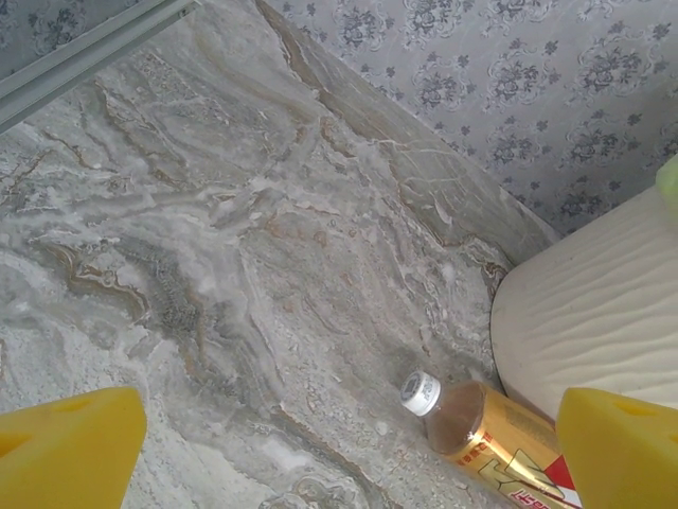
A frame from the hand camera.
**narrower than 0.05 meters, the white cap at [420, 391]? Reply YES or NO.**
YES

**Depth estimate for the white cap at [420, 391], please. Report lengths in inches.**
12.0 inches

